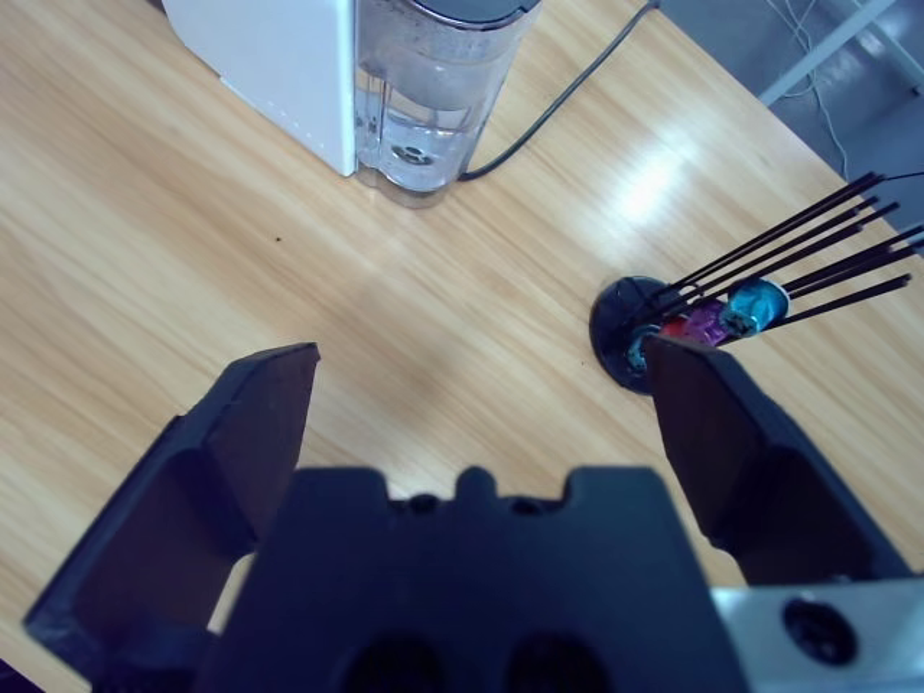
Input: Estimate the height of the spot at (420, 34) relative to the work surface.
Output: roughly 15.3 cm
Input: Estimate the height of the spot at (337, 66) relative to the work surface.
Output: roughly 10.5 cm
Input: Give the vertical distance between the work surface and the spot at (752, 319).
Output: roughly 13.2 cm
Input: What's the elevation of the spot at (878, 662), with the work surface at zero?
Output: roughly 28.8 cm
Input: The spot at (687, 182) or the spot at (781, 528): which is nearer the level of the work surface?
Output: the spot at (687, 182)
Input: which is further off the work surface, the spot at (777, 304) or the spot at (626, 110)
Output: the spot at (777, 304)
